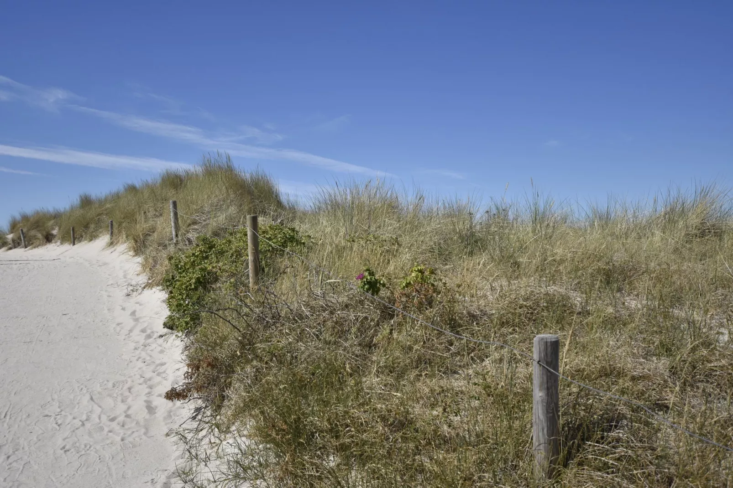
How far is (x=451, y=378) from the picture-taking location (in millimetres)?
3934

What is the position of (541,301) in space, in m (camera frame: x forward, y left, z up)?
(5.02, -1.88, -0.62)

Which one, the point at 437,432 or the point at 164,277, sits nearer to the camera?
the point at 437,432

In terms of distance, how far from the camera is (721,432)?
2.93 m

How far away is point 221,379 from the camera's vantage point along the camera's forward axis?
475 centimetres

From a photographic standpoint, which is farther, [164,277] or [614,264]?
[164,277]

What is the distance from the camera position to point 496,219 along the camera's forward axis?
29.8 feet

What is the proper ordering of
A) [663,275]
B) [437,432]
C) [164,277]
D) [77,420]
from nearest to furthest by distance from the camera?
[437,432] → [77,420] → [663,275] → [164,277]

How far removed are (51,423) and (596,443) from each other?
5254 mm

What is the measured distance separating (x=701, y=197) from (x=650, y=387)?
26.5 ft

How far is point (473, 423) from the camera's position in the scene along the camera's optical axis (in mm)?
3217

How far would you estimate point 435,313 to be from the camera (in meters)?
4.73

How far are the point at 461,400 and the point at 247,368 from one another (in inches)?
82.6

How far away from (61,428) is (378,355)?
11.4 ft

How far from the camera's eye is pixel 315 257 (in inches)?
282

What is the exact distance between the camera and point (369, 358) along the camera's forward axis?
4340mm

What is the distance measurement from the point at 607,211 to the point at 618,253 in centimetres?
390

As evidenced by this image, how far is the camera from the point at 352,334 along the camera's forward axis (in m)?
4.56

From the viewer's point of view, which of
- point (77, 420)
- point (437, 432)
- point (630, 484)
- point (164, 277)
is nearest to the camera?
point (630, 484)

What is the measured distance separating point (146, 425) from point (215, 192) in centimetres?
829

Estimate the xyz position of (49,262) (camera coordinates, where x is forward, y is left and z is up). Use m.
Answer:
(16.88, 11.44, -0.68)

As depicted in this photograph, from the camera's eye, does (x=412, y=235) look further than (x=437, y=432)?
Yes

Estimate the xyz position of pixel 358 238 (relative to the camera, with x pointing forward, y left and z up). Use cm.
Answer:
(765, 13, 9)
